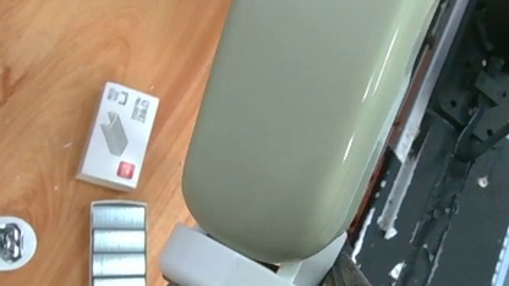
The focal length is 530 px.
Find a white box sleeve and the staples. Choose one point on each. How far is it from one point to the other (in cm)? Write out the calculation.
White box sleeve: at (118, 136), depth ≈ 28.6 cm
Staples: at (118, 252), depth ≈ 28.1 cm
Difference in the image plane ≈ 6.2 cm
Depth difference = 28.6 − 28.1 = 0.5 cm
Total distance = √(difference in the image plane² + depth difference²) = √(6.2² + 0.5²) = 6.2 cm
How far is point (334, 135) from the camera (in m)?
0.094
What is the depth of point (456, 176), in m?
0.403
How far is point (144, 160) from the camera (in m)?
0.307
